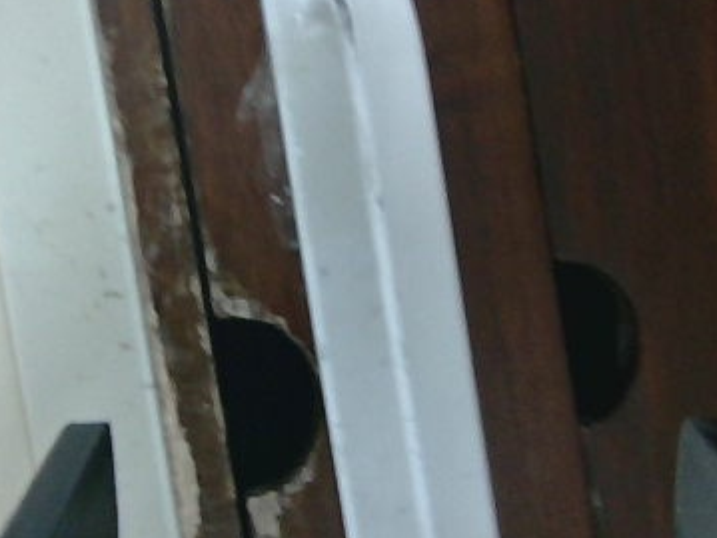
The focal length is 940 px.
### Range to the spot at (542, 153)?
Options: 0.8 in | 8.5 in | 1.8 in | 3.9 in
8.5 in

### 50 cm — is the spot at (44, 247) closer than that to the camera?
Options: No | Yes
Yes

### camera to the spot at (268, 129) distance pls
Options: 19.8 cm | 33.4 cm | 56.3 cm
19.8 cm

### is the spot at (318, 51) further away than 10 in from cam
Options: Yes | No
No

